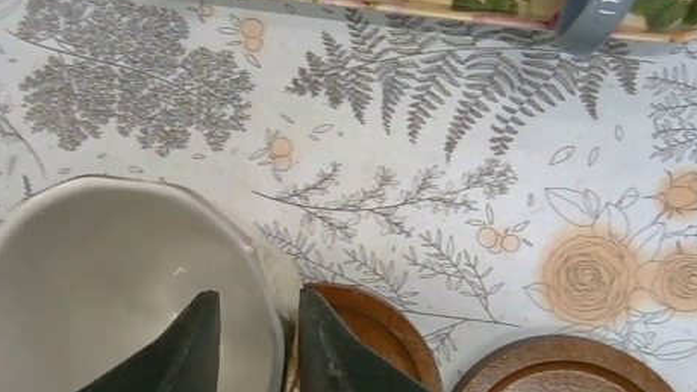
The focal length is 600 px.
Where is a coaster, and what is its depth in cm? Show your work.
Pixel: (552, 371)
Endpoints: (465, 373), (650, 370)
Span in the image = sqrt((650 - 465)^2 + (373 - 370)^2) = 185 px
True span ≈ 7.7 cm
Distance = focal length * true span / span in the image = 600 * 7.7 / 185 = 25.0 cm
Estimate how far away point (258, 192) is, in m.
0.290
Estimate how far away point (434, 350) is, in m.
0.279
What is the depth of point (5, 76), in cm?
30.9
